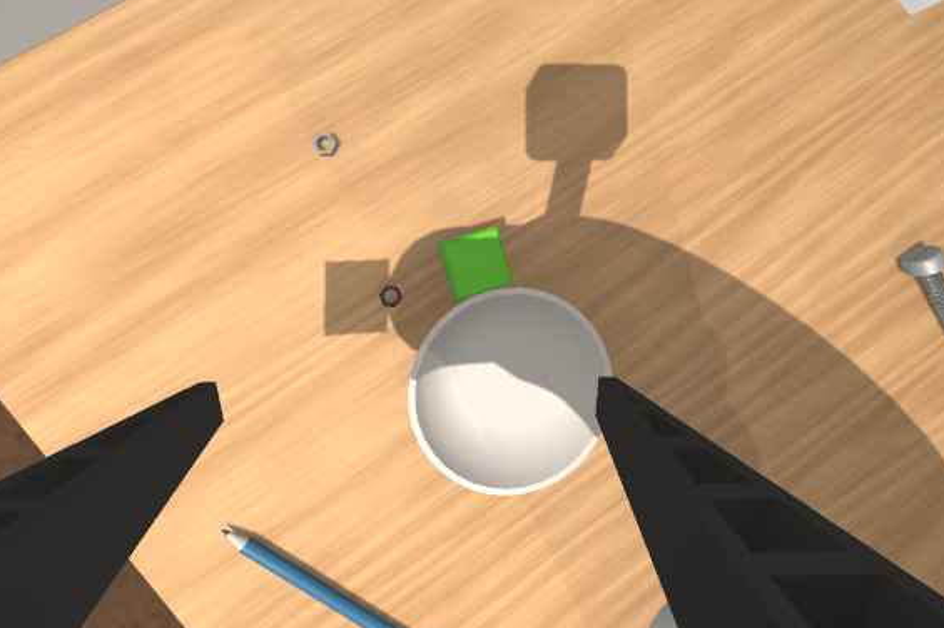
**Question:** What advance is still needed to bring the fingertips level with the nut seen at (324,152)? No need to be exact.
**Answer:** 11 cm

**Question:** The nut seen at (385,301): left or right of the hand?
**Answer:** Left

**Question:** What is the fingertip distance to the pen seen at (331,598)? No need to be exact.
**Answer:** 16 cm

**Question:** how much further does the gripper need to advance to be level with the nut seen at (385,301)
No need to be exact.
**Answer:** 9 cm

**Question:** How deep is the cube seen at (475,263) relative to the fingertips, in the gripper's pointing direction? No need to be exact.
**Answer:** 8 cm

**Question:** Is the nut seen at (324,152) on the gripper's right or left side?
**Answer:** Left

